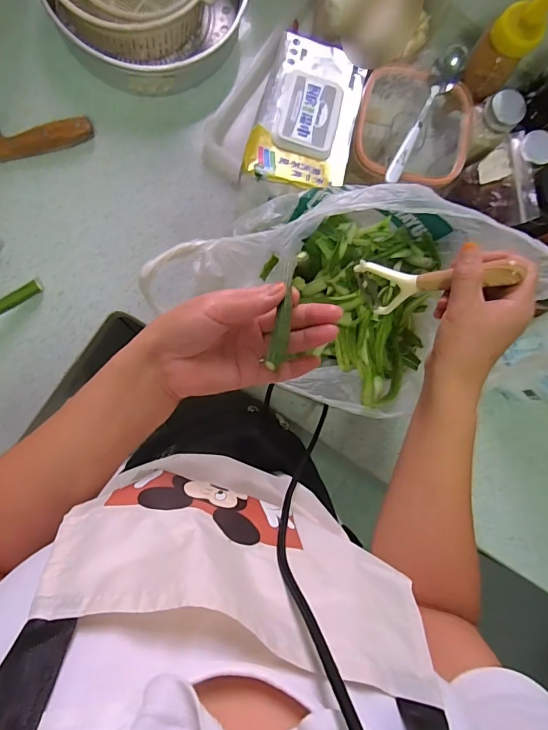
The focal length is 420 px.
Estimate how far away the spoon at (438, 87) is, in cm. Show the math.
Opposite edges: (458, 44), (397, 182)
Physical span parallel to the image plane ~ 17.5 cm
Apparent span = sqrt((458 - 397)**2 + (182 - 44)**2) = 151 px
Distance from the camera = focal length * physical span / apparent span = 420 * 17.5 / 151 = 48.7 cm
